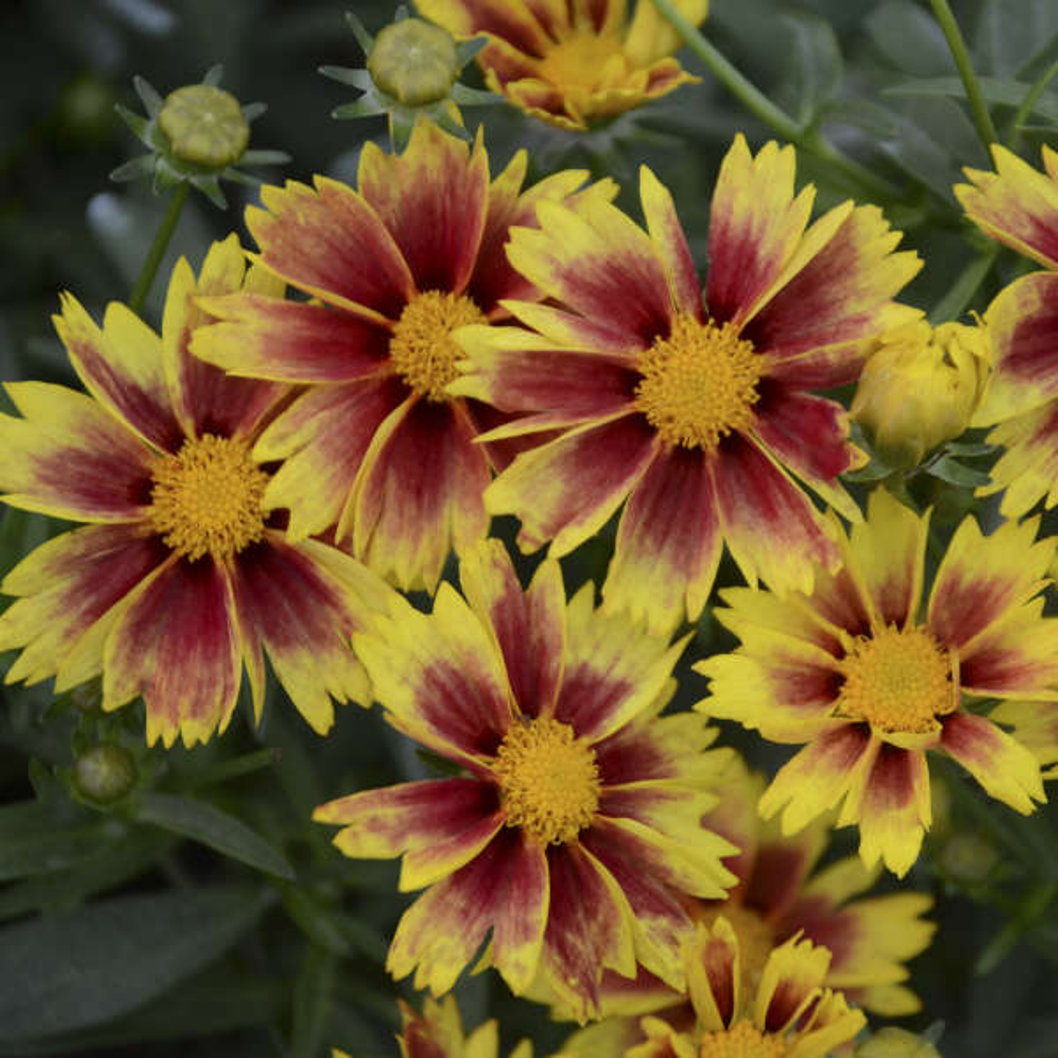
What's the physical length of the flower petal at pixel x=198, y=376, in centimetres? Just the number.
=> 2.2
Looking at the picture, what's the actual width of the flower bud at pixel x=921, y=388, in centimetres? Just the number.
=> 1.3
width of the yellow disc floret at pixel x=699, y=383, in centimetres? Just the number.
=> 1.4
With the gripper opened to 10 cm, will the yellow flower with red center at pixel x=690, y=379 fit between the fingers?
=> Yes.
Tell me the distance from the viewpoint to the green leaf at pixel x=212, y=831. Use centimetres. Just the number.
=> 31.5
need width of the flower petal at pixel x=198, y=376
Use centimetres. Just the number.
=> 1.5
What's the camera depth reading for the yellow flower with red center at pixel x=690, y=379, in centimetres? Just the number.
=> 29.7
